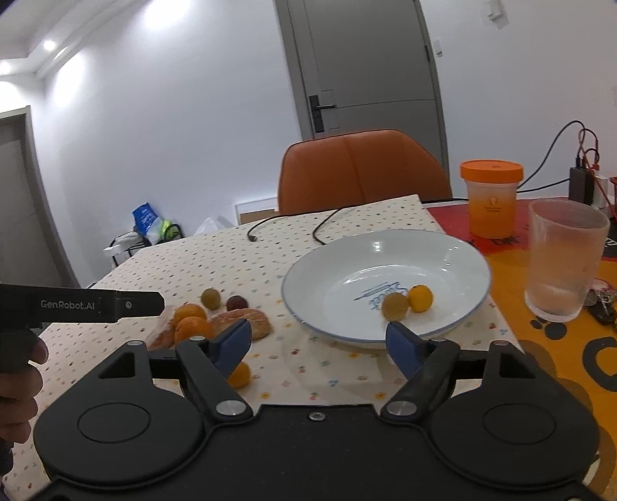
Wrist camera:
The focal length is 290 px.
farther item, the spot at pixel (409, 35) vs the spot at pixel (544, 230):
the spot at pixel (409, 35)
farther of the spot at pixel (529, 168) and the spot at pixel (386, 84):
the spot at pixel (386, 84)
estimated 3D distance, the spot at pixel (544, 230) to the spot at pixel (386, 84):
162 centimeters
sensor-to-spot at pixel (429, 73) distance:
139 centimeters
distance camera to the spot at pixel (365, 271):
33 centimeters
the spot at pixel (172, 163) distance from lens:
177 centimeters
